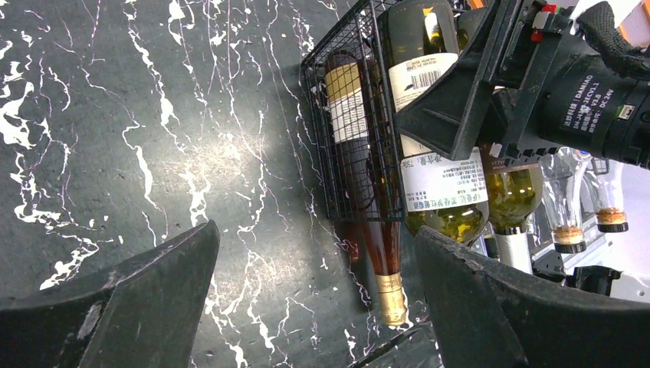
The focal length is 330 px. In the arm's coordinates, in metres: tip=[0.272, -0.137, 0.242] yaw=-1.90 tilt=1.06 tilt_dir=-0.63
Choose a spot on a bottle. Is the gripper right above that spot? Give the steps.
Bottle: pixel (445, 195)
Where the gripper would land: (216, 224)
Error right in the picture ~ 0.143 m
Error up in the picture ~ 0.024 m
Picture right, in the arm's axes = (cos(yaw), sin(yaw)) = (cos(-1.90), sin(-1.90)) = (-0.323, -0.946)
Picture up, in the arm's axes = (-sin(yaw), cos(yaw)) = (0.946, -0.323)
Move = error right * picture right + error up * picture up = 0.143 * (-0.323, -0.946) + 0.024 * (0.946, -0.323) = (-0.023, -0.143) m
Target = tip + move = (0.272, -0.137) + (-0.023, -0.143) = (0.249, -0.280) m
Distance to move = sqrt((-0.023)**2 + (-0.143)**2) = 0.145 m
Lined up (within 0.02 m)? 0.145 >= 0.02, so no
